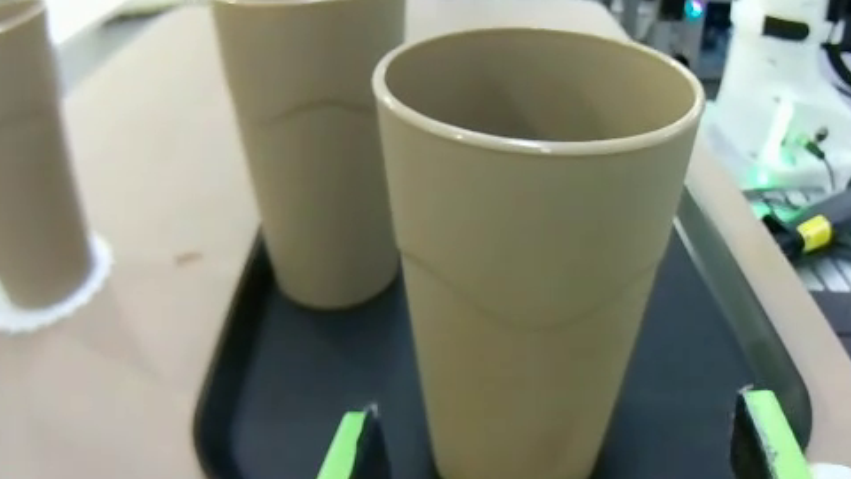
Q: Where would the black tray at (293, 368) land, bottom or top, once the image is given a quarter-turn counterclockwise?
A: Bottom.
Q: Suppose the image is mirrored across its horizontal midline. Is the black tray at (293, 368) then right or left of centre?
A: Left.
